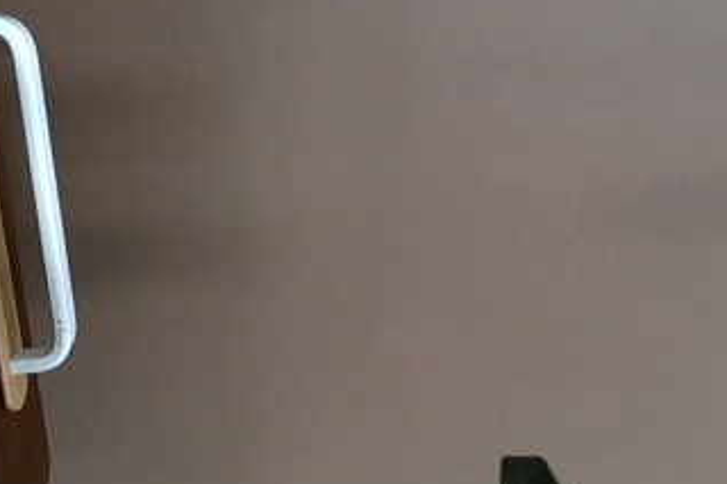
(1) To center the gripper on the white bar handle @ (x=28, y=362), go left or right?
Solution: Pretty sure it's left.
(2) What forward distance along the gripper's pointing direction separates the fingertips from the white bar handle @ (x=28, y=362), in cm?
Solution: 24.7 cm in the pointing direction.
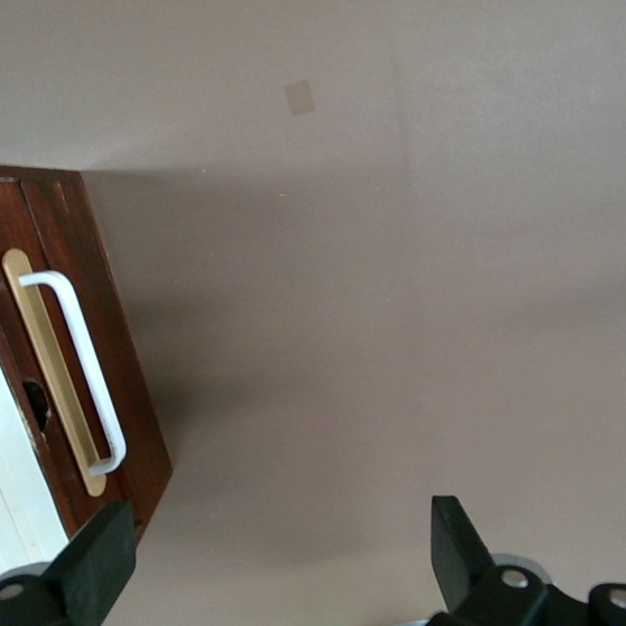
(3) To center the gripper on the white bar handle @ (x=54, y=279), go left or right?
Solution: Pretty sure it's left.
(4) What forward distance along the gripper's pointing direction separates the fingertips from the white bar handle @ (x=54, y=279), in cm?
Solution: 22.1 cm in the pointing direction.
